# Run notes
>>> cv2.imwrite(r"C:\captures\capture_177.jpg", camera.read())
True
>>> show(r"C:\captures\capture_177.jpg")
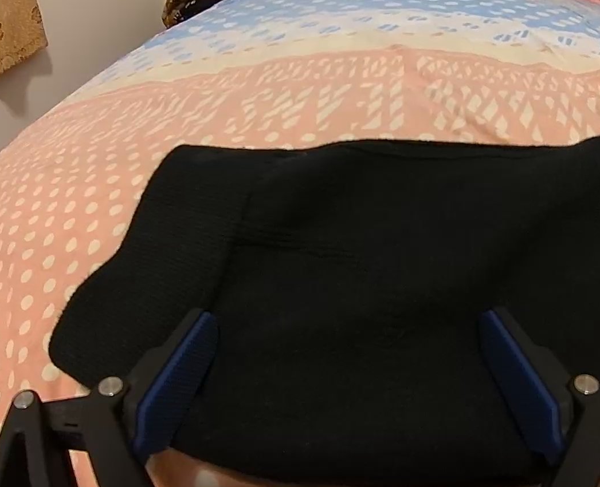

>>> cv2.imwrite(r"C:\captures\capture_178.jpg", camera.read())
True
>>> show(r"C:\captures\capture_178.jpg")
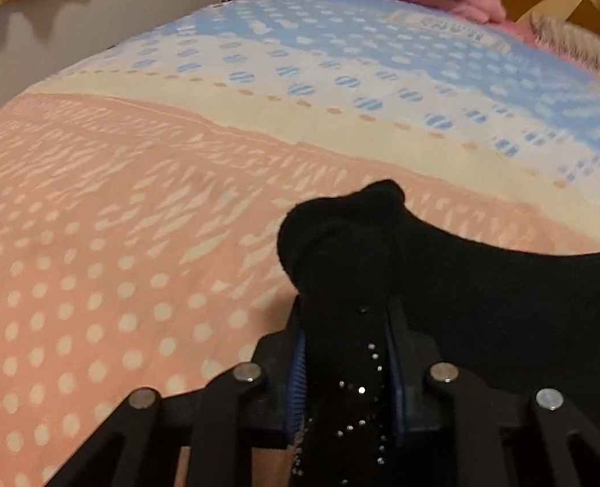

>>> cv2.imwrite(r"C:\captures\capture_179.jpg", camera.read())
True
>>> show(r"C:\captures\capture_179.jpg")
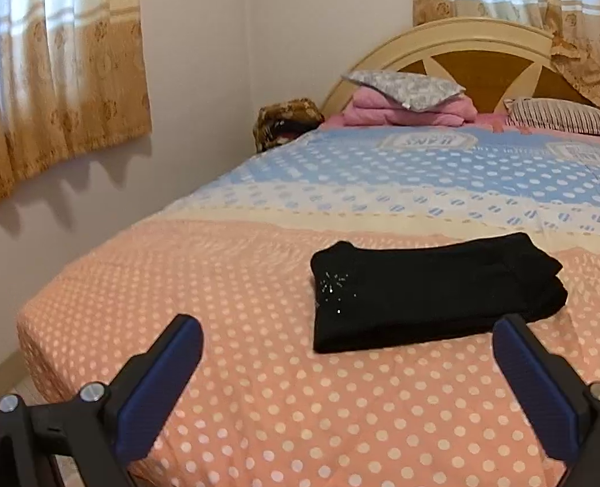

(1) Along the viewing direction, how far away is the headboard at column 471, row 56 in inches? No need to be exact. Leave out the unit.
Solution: 61
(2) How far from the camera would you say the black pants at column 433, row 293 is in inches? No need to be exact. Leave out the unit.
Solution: 13
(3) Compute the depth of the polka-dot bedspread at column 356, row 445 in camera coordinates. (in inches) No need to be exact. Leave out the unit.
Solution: 9
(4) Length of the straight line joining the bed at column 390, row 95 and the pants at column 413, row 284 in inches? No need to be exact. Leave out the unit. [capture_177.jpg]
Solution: 6
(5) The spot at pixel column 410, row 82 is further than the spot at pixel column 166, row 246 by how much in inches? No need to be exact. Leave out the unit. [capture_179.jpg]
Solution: 33
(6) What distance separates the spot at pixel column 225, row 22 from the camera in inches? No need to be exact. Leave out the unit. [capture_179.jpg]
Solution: 74
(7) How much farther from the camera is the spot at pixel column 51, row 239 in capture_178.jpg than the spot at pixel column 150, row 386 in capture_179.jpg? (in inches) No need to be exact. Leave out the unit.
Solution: 4
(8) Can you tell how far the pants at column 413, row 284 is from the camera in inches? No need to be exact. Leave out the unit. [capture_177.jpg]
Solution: 5
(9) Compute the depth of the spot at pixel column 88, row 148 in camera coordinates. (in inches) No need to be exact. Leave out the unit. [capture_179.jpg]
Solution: 47
